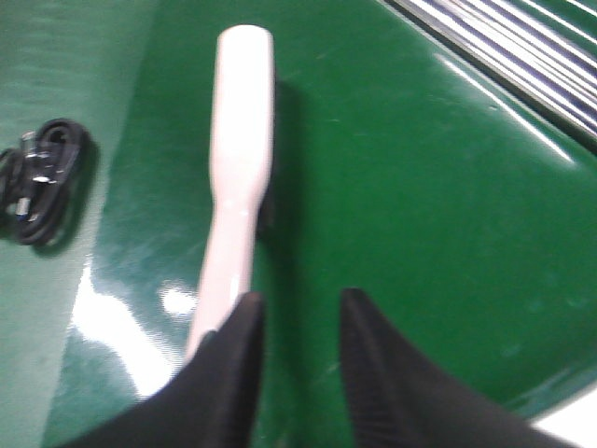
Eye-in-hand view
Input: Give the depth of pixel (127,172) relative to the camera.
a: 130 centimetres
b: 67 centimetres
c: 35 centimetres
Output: c
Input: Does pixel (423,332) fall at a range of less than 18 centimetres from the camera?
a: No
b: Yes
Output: a
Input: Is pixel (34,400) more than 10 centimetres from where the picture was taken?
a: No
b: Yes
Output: b
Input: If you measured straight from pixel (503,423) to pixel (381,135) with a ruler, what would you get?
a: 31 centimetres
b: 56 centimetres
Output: a
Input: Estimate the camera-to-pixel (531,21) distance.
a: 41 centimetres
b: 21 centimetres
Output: a
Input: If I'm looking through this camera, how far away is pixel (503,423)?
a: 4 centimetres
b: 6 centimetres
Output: b
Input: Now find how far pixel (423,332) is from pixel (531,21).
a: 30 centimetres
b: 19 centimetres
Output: a
